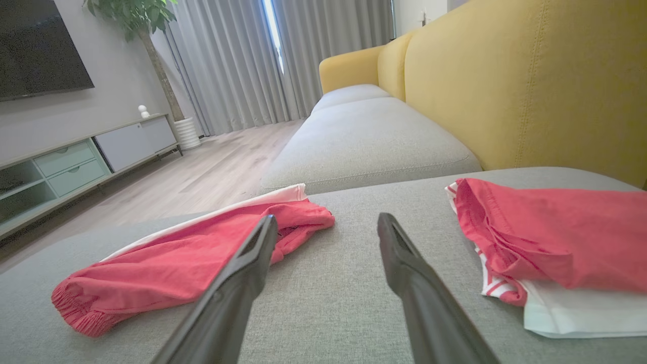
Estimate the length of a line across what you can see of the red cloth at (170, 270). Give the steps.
True size ~ 28.3 cm
Edge pixels: (61, 313), (327, 210)
Apparent size = sqrt((327 - 61)**2 + (313 - 210)**2) = 285 px
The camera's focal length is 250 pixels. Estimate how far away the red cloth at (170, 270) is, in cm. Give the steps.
Distance = focal length * true size / apparent size = 250 * 28.3 / 285 = 24.8 cm
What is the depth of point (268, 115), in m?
3.65
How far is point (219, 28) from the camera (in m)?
3.18
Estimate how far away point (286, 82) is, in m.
3.42
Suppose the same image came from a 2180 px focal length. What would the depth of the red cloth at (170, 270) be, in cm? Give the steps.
Distance = focal length * true size / apparent size = 2180 * 28.3 / 285 = 216.5 cm
